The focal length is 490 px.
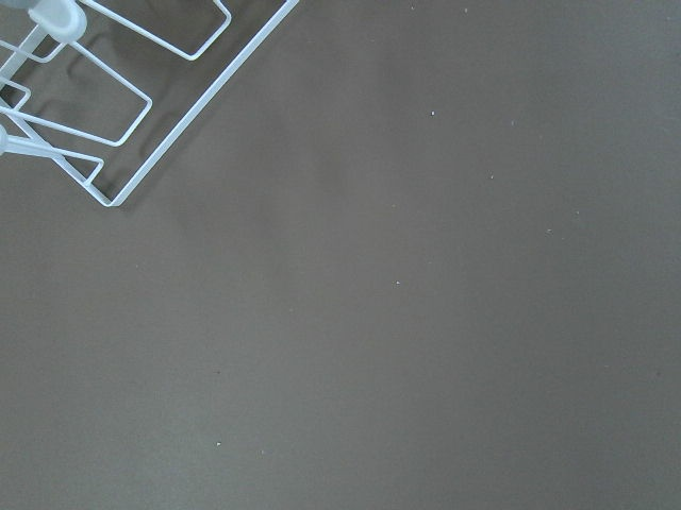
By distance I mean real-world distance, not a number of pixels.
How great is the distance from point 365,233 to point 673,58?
25.9 cm

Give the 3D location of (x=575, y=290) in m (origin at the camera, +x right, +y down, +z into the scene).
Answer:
(0.182, 0.025, 0.385)

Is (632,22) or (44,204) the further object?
(44,204)

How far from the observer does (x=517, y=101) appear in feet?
1.21

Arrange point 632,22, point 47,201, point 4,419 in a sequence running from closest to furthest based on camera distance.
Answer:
point 632,22 < point 47,201 < point 4,419

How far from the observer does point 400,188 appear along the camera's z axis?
0.38m

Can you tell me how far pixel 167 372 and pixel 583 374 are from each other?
1.102ft

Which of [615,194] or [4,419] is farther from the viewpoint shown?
[4,419]

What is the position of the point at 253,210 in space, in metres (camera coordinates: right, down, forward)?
(-0.068, -0.037, 0.388)

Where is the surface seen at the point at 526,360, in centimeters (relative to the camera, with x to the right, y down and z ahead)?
(14.7, 8.2, 39.4)

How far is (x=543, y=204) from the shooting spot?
37.8 centimetres

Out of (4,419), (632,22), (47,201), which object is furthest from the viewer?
(4,419)

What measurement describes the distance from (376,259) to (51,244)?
0.26 m

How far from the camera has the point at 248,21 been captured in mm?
369

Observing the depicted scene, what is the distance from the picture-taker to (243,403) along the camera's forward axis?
1.341 ft

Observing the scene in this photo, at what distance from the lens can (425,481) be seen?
41.1 centimetres

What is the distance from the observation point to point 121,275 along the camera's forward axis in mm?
399

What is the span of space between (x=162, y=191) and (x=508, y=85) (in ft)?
0.91

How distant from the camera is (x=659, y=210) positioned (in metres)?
0.37

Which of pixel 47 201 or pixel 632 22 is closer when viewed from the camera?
pixel 632 22

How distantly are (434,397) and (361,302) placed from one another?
0.324 ft

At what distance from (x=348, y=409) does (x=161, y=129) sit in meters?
0.27

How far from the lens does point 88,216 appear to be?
39.4cm
